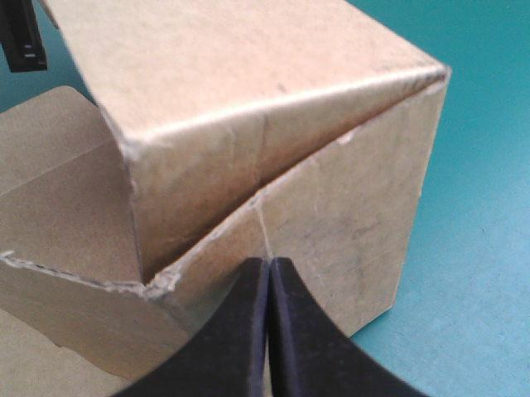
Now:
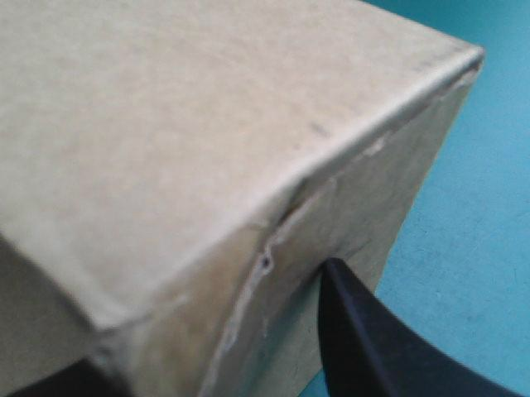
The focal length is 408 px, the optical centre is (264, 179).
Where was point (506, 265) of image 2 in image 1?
out of view
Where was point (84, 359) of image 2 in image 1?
on the gripper
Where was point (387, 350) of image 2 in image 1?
on the gripper
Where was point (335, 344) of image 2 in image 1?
on the gripper
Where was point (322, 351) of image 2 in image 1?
on the gripper
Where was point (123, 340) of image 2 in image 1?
on the gripper
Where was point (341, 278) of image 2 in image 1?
on the gripper
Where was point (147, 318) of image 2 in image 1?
on the gripper
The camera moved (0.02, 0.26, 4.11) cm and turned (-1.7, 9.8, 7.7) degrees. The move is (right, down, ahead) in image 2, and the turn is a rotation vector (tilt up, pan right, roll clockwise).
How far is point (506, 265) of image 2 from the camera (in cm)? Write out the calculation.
In image 1: out of view, so can't triangulate
Depth ~ 23.9 cm
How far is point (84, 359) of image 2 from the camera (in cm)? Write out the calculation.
In image 1: it moves with the camera, so can't triangulate
Depth ~ 6.5 cm
